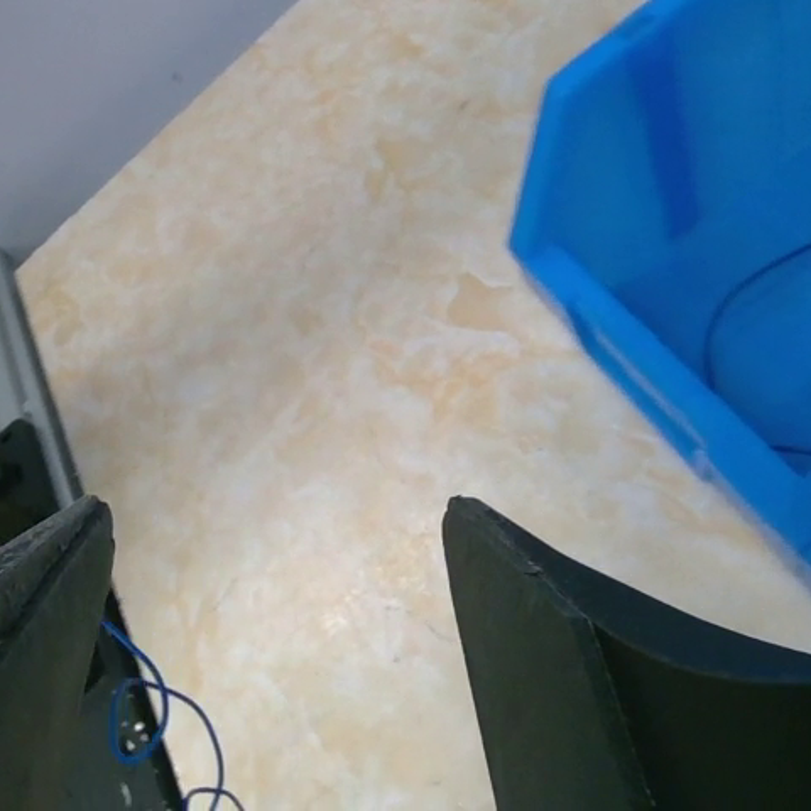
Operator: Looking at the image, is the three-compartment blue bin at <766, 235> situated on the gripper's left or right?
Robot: Right.
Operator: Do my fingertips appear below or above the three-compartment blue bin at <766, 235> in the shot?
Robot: Below.
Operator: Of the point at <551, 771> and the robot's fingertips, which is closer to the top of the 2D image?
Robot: The robot's fingertips.
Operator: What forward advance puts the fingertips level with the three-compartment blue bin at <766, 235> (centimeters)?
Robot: About 16.2 centimeters.
